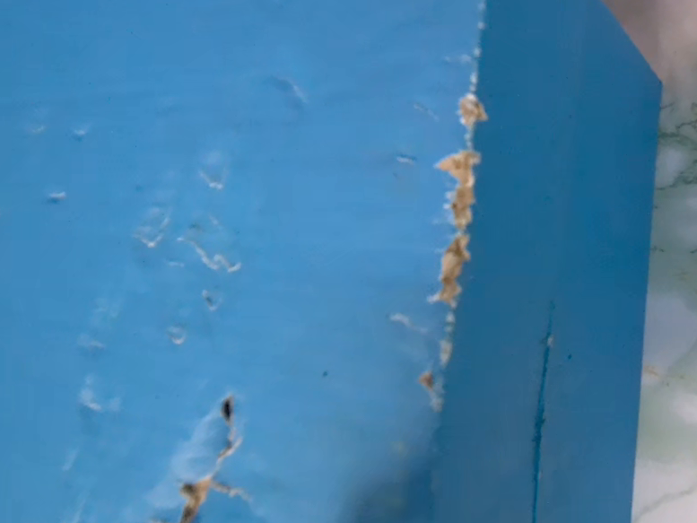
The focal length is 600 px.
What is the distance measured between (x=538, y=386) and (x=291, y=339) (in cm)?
5.3

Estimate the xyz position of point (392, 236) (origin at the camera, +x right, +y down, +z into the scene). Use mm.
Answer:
(9, -4, 117)

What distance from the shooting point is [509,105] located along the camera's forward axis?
11.6 centimetres

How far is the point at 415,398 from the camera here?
0.110m

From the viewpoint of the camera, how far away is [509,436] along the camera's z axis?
123 millimetres

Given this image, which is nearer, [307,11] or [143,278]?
[307,11]

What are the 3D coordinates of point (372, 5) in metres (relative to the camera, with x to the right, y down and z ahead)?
(0.006, -0.048, 0.126)

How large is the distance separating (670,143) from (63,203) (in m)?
0.175

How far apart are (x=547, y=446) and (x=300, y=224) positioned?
72mm

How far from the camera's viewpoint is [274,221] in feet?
0.451

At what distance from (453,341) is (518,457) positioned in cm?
3.6

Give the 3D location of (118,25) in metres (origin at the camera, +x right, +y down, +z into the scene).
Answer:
(-0.054, -0.056, 0.182)

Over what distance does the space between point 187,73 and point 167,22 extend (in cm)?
1.6

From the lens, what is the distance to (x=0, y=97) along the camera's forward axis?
214 millimetres

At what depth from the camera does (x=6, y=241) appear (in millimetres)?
201

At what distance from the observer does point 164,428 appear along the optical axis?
15.1 cm

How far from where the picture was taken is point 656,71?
0.612ft

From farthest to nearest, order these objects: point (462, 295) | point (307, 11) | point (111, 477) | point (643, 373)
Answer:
1. point (643, 373)
2. point (111, 477)
3. point (307, 11)
4. point (462, 295)

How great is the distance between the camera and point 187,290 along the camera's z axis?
0.152m

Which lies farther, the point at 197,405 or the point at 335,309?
the point at 197,405

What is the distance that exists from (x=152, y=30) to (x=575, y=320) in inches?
4.91

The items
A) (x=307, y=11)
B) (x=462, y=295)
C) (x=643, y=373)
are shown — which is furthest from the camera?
(x=643, y=373)
